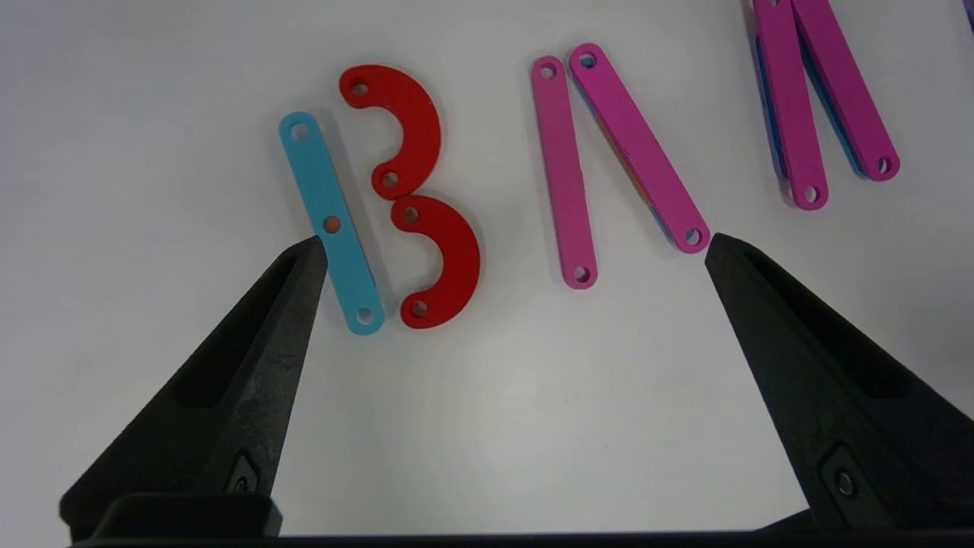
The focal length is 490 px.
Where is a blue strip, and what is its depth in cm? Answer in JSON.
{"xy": [302, 139], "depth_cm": 25.1}
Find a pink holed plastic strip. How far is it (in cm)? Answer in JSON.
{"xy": [599, 84], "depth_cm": 26.9}
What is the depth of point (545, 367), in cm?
27.6
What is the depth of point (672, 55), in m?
0.280
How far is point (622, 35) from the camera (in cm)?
27.7
